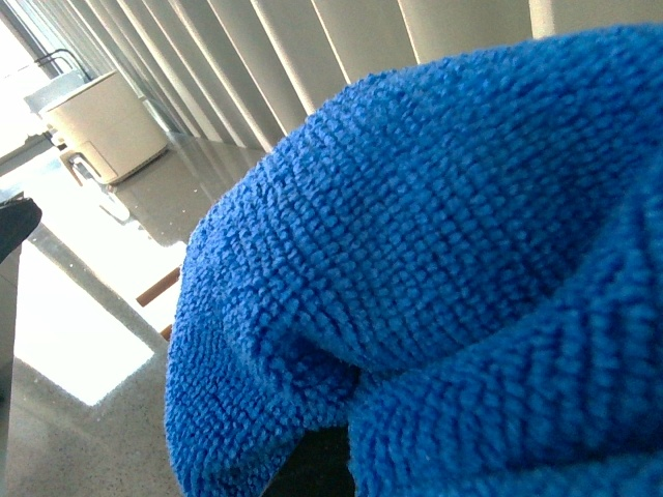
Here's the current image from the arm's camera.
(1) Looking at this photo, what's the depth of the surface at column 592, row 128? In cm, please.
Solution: 6.0 centimeters
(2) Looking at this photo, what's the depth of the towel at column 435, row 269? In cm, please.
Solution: 6.2 centimeters
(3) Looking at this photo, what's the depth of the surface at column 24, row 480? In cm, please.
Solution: 45.1 centimeters
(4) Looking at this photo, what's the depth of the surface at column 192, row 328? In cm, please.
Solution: 8.2 centimeters
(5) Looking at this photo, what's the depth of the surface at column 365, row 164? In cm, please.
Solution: 6.6 centimeters
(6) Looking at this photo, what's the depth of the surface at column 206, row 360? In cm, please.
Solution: 8.1 centimeters
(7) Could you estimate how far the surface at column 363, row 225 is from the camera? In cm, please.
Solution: 6.5 centimeters
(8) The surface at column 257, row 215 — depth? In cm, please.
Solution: 7.3 centimeters
